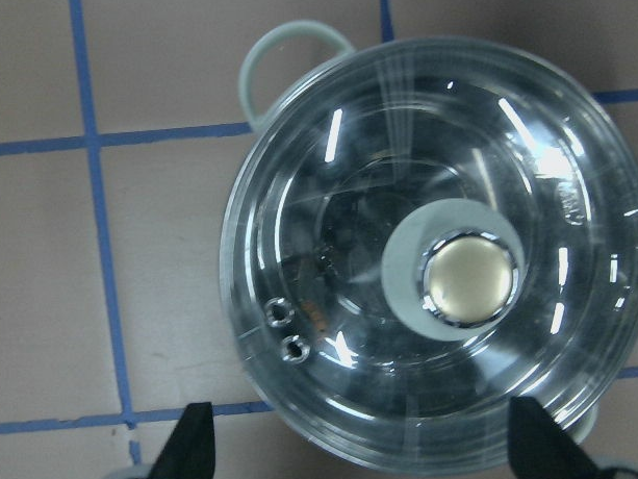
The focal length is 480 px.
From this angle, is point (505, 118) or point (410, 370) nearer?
point (505, 118)

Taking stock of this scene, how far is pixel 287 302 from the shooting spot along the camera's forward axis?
0.306m

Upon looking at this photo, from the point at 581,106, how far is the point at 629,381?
28.5 centimetres

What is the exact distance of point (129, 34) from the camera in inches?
14.85

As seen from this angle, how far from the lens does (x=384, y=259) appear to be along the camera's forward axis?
0.245m

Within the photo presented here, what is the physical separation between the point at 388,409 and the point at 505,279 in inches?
5.34

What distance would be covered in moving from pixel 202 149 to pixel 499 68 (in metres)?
0.233

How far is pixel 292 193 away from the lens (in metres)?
0.313

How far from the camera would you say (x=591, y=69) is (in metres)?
0.382

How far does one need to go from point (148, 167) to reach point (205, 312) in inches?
5.10

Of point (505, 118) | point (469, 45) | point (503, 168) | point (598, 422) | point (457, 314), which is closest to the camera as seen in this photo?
point (457, 314)

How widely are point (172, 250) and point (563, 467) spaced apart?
1.127 ft

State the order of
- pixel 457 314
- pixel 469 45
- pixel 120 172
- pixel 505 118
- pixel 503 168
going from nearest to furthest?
pixel 457 314
pixel 469 45
pixel 505 118
pixel 503 168
pixel 120 172

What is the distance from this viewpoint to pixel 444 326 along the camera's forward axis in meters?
0.221

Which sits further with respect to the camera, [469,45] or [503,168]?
[503,168]

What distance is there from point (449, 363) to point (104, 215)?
294mm

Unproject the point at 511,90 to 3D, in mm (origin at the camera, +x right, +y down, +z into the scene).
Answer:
(109, -85, 272)

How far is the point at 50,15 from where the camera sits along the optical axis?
0.375 meters

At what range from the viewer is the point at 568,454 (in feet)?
0.367

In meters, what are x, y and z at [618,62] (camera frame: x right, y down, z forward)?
(0.240, -0.141, 0.381)

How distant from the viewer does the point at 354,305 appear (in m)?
0.360

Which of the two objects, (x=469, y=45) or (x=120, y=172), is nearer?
(x=469, y=45)

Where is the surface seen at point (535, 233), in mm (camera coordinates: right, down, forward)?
(146, -4, 324)
